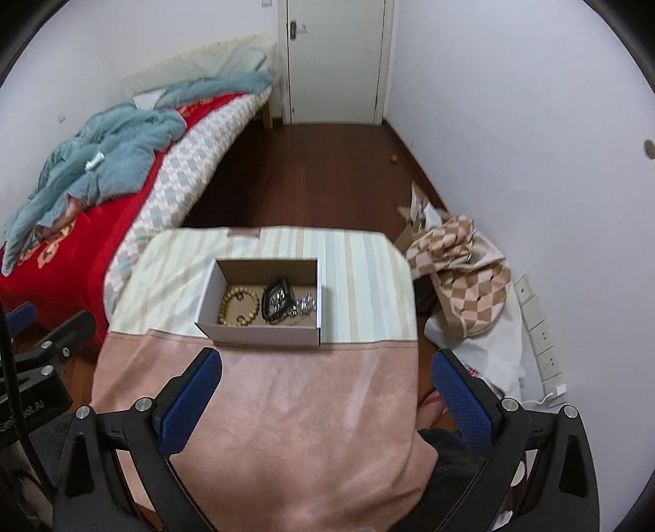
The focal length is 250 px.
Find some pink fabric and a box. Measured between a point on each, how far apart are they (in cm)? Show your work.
Pink fabric: at (301, 440), depth ~ 30.3 cm
Box: at (301, 331), depth ~ 33.9 cm
Difference across the image ~ 15.6 cm
Depth difference = 33.9 - 30.3 = 3.6 cm
Straight-line distance = sqrt(difference across the image**2 + depth difference**2) = sqrt(15.6**2 + 3.6**2) = 16.0 cm
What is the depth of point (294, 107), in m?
1.956
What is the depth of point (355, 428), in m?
0.314
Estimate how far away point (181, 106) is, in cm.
129.3
